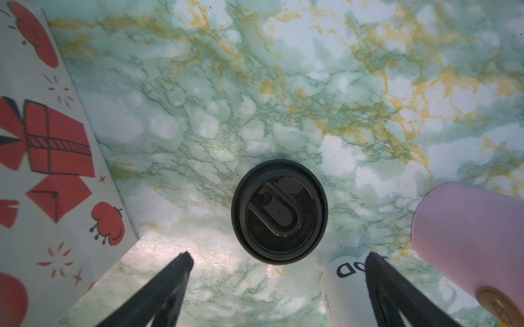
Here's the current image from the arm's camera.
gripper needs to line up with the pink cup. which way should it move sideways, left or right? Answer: right
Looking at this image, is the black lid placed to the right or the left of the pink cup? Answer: left
